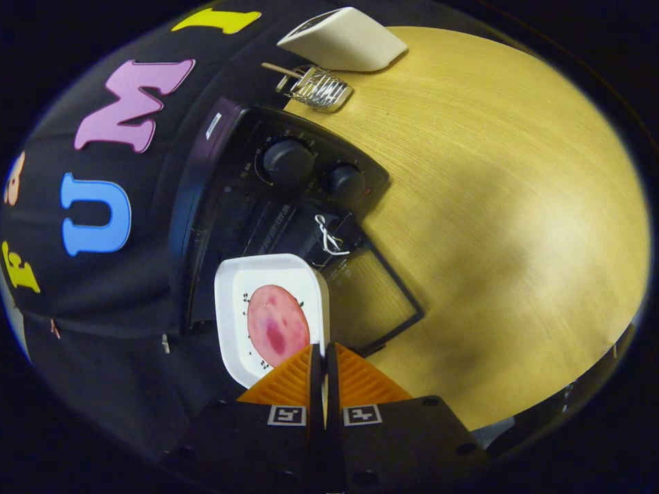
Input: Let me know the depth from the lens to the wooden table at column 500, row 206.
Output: The depth is 173 millimetres.
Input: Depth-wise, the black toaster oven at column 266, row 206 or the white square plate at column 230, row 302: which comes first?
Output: The nearer one is the black toaster oven.
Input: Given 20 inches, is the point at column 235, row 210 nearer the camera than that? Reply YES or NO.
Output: YES.
